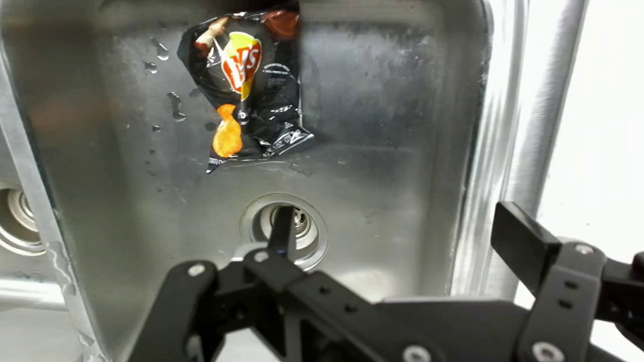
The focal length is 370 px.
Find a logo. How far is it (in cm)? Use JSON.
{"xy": [242, 51], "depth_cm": 33.6}
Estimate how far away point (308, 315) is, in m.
0.087
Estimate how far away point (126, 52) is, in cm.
38.5
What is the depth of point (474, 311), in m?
0.090
